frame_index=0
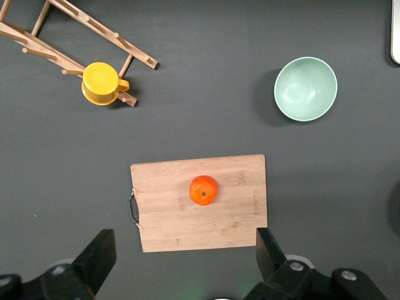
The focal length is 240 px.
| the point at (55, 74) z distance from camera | 57.8 cm. |
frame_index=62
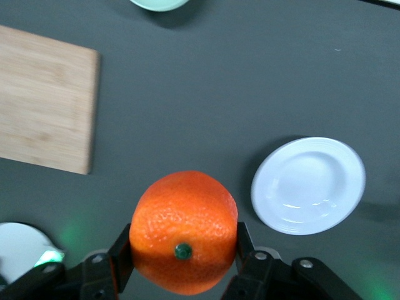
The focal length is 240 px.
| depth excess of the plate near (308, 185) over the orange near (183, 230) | 38.1 cm. |
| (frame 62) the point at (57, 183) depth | 50.3 cm. |
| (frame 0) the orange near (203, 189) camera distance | 54.8 cm. |
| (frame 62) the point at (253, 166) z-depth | 49.7 cm. |
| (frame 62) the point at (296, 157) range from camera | 47.4 cm. |
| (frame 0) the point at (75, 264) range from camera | 11.5 cm. |
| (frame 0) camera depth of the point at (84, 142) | 60.4 cm. |
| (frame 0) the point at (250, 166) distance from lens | 58.8 cm. |
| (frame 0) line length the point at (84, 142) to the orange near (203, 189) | 32.4 cm. |
